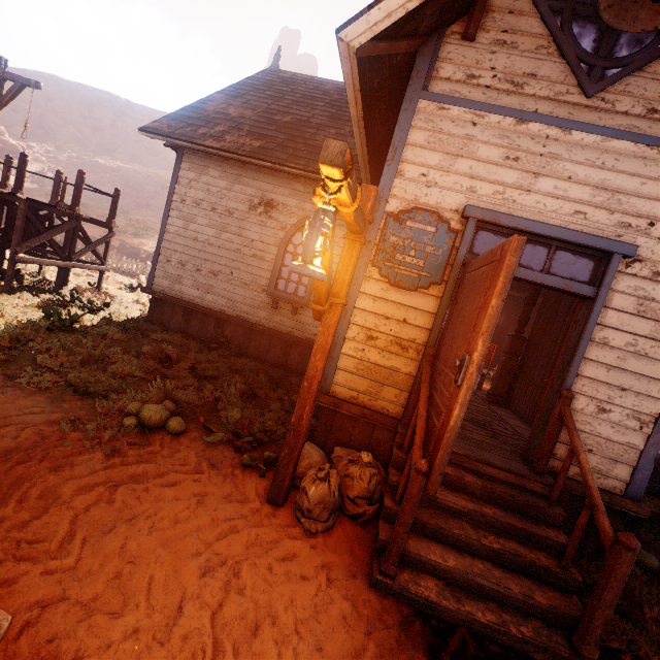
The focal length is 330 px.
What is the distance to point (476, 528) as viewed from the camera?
331 cm

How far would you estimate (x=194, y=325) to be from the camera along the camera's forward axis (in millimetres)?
9266

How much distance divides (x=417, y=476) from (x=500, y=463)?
170 centimetres

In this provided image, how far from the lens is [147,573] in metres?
2.37

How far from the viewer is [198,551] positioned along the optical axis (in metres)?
2.70

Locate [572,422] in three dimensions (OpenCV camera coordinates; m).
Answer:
(2.69, 1.02, 3.65)

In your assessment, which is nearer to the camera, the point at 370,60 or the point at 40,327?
the point at 370,60

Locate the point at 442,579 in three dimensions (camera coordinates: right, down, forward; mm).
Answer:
(1017, 2242, 2971)

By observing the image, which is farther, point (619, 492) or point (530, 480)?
point (619, 492)

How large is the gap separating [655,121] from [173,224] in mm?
9605

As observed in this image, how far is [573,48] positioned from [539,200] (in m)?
1.74

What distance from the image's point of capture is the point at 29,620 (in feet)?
6.30

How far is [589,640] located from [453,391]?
216 cm

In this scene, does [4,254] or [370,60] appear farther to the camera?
[4,254]

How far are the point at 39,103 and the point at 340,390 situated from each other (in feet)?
249

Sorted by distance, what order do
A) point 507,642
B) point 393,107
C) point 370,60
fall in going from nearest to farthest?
point 507,642
point 370,60
point 393,107

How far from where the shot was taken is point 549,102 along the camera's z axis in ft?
12.9

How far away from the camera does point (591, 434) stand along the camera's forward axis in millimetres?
4008

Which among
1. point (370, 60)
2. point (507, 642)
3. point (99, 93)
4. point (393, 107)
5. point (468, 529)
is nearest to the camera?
point (507, 642)

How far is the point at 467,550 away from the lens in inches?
124

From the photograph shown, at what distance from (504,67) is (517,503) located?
5035 millimetres

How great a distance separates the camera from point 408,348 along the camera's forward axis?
430 centimetres

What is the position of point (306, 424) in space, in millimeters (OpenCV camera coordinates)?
(-237, 965, 3375)
